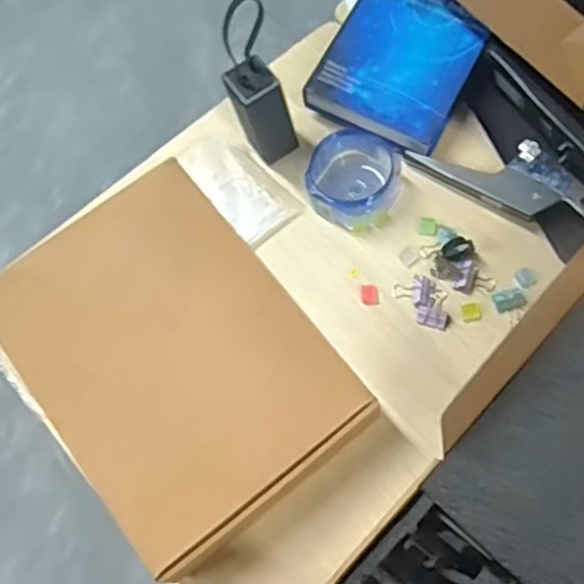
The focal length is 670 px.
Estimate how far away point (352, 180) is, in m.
0.767
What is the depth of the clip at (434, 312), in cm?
75.8
